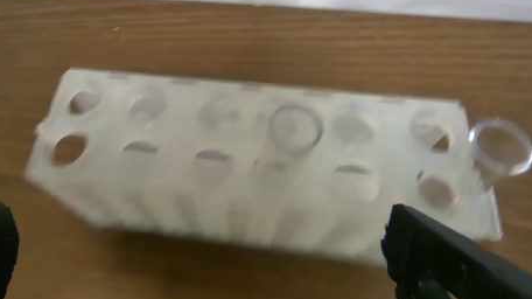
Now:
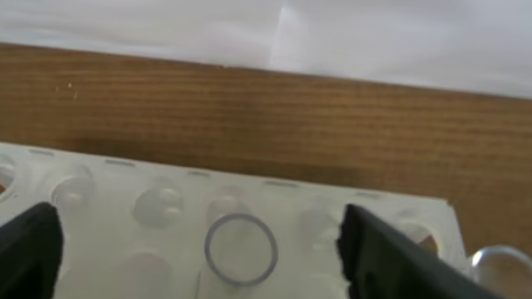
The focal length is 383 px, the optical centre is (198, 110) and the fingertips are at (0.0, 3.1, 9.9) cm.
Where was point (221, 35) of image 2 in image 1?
out of view
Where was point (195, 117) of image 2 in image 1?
[232, 53]
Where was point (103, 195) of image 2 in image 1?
[172, 107]
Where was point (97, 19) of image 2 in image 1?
out of view
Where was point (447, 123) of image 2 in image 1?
[469, 49]
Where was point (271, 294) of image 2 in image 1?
[314, 173]
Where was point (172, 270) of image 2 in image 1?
[234, 160]
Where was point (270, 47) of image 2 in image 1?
out of view
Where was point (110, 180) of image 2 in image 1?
[176, 96]
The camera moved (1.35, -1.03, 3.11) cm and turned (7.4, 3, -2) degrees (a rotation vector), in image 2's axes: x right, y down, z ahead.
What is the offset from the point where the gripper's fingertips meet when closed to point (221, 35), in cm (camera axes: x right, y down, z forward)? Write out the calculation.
Same point in image 1: out of view, so can't triangulate
Depth: about 27.5 cm
Right of the camera = (x - centre x) * depth / focal length = (221 - 198) * 27.5 / 383 = 1.7 cm
Down from the camera = (y - centre y) * depth / focal length = (35 - 110) * 27.5 / 383 = -5.4 cm
From the fingertips = (right, down, depth) - fingertips = (1.7, -5.4, 27.5) - (0.0, 3.1, 9.9) = (1.7, -8.5, 17.6) cm
If I closed now, would that point be between the fingertips? no
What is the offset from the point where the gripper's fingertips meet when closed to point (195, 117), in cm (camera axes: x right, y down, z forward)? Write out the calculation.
Same point in image 1: (232, 53)
Lens distortion: small
Without the rotation = (232, 53) rotated by (-7.4, -3, 2) degrees = (213, 104)
Disparity in x = 213 - 195 = 18 px
Pixels from centre = 213 - 198 = 15 px
Depth = (focal length * move right - pixels from centre * move ahead) / disparity = (383 * 1.35 - 15 * 3.11) / 18 = (517.05 - 46.65) / 18 = 470.4 / 18 = 26.1 cm
Right of the camera = (x - centre x) * depth / focal length = (195 - 198) * 26.1 / 383 = -0.2 cm
Down from the camera = (y - centre y) * depth / focal length = (117 - 110) * 26.1 / 383 = 0.5 cm
From the fingertips = (right, down, depth) - fingertips = (-0.2, 0.5, 26.1) - (0.0, 3.1, 9.9) = (-0.2, -2.6, 16.2) cm
If I closed now, would that point be between the fingertips? no
